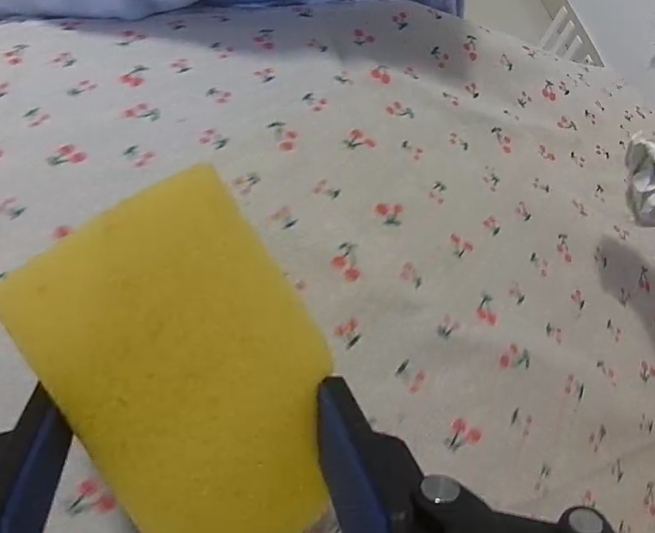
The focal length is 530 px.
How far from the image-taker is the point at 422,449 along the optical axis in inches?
8.14

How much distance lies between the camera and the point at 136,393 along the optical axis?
99mm

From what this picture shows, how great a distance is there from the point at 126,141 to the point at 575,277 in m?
0.260

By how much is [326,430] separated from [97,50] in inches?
10.22

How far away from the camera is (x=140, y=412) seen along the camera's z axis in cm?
9.8

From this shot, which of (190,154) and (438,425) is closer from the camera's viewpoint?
(438,425)

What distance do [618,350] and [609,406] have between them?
3.9 cm

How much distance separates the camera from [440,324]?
9.38 inches

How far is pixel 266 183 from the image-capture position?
9.84 inches

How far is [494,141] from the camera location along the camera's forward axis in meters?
0.324

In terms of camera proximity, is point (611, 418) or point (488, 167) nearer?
point (611, 418)

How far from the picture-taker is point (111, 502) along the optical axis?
161mm

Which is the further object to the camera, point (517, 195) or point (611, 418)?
point (517, 195)

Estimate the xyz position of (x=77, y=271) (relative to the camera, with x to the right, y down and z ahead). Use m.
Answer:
(-0.051, 0.001, 0.099)

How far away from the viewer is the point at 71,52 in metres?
0.261

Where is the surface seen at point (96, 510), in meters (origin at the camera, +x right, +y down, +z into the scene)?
(-0.076, 0.087, 0.158)

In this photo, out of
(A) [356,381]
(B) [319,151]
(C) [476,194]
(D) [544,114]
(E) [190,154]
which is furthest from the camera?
(D) [544,114]

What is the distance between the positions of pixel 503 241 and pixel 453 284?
5.1cm

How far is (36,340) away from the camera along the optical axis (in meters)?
0.092

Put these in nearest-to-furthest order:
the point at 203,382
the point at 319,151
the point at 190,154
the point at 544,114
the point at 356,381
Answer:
the point at 203,382, the point at 356,381, the point at 190,154, the point at 319,151, the point at 544,114

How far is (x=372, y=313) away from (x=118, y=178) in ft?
0.430

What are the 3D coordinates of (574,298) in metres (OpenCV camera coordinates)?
(0.145, 0.018, 0.282)

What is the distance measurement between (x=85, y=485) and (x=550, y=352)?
22.2 centimetres
